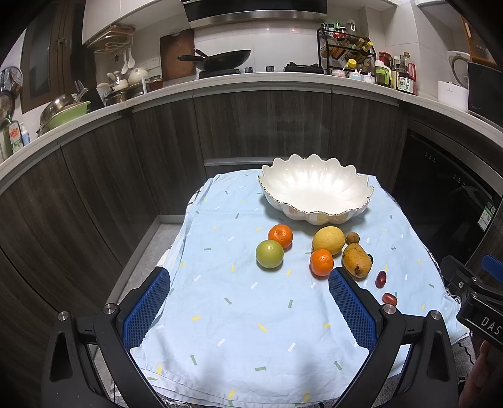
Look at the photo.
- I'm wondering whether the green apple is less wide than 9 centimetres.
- Yes
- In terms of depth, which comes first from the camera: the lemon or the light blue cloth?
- The light blue cloth
